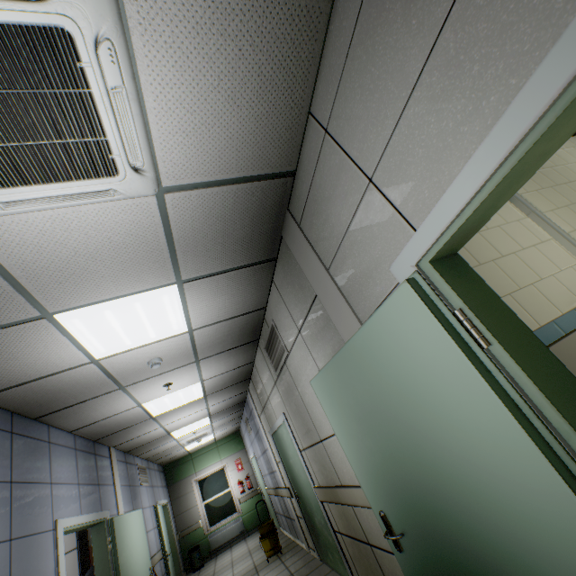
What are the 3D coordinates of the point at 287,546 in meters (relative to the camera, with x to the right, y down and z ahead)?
(-0.01, 5.91, 6.58)

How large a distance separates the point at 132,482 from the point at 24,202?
7494mm

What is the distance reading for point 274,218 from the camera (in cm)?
248

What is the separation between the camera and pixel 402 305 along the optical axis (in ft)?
4.59

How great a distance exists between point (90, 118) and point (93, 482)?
221 inches

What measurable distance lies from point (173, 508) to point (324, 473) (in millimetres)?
9700

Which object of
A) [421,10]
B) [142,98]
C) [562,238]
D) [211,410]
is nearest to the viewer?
[421,10]

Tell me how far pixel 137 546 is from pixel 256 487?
21.5 feet

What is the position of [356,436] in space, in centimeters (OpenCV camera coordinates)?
(48, 103, 200)

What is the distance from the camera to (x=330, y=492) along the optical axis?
3352 millimetres

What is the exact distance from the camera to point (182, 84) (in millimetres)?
1417

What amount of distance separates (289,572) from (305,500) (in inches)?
62.2

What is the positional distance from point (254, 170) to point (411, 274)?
1.28 metres

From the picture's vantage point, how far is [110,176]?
1.57 meters

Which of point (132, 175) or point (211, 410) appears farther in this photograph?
point (211, 410)

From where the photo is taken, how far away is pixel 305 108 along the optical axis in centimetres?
180

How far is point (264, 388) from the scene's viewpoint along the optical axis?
5359mm

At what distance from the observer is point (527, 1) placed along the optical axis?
808 millimetres

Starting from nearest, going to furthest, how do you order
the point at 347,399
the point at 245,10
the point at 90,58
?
the point at 90,58, the point at 245,10, the point at 347,399

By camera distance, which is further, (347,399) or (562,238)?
(562,238)

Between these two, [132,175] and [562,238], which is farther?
[562,238]

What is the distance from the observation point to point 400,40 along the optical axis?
117 centimetres

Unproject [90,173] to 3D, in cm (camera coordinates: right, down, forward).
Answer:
(-103, -60, 151)
